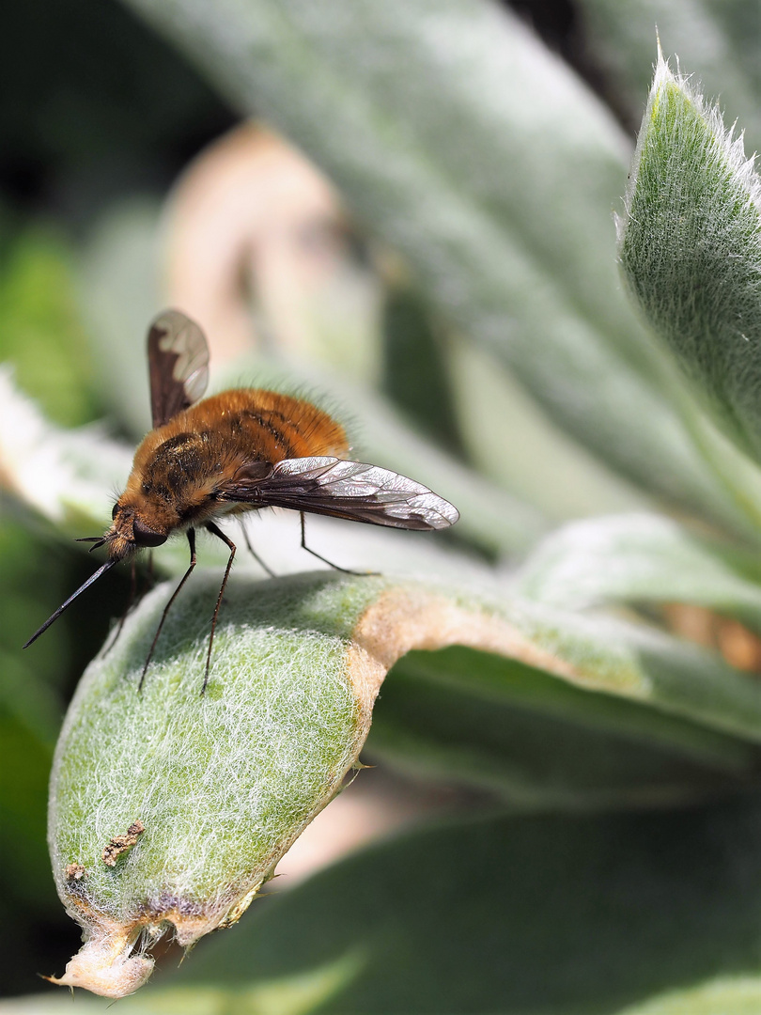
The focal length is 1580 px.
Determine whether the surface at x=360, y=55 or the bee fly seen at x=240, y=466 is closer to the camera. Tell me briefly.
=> The bee fly seen at x=240, y=466.
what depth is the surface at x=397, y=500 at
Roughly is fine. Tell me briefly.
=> The camera is 68 mm from the surface at x=397, y=500.
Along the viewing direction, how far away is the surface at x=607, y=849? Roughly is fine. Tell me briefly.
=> Depth: 85 mm.
